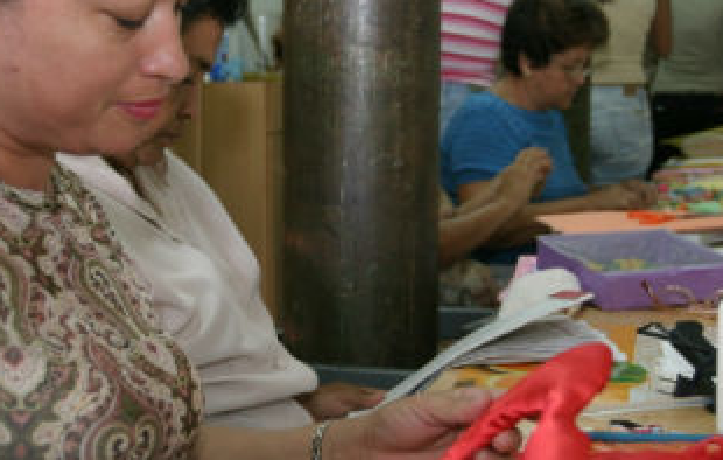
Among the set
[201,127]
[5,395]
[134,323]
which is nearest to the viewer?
[5,395]

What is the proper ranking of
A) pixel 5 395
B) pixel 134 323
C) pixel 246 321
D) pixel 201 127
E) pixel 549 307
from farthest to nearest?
pixel 201 127, pixel 246 321, pixel 549 307, pixel 134 323, pixel 5 395

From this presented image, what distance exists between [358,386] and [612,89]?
2.90 metres

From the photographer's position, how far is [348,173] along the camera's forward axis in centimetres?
249

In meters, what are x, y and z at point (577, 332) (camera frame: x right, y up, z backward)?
(0.29, -0.14, -1.76)

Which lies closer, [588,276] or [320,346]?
[588,276]

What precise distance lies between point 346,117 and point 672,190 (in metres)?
1.91

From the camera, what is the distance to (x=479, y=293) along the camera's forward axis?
3.18 m

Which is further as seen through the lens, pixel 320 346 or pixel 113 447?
pixel 320 346

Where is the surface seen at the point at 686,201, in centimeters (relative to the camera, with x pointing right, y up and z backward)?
(95, 8, -377)

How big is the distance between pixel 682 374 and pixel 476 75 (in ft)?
9.00

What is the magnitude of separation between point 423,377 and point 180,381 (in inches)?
18.3

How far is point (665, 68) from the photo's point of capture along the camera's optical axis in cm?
672

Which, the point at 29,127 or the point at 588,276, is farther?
the point at 588,276

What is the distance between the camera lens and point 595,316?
2.14 meters

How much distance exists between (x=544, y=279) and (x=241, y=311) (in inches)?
20.2

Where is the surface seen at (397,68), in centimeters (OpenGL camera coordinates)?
(7, 31, -246)

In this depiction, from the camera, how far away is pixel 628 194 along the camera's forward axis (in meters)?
3.69

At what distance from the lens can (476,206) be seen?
337 cm

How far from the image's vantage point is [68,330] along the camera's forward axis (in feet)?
3.89

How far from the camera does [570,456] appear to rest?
3.40 ft

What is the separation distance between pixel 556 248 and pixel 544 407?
4.28 feet

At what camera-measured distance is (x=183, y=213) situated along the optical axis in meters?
2.11
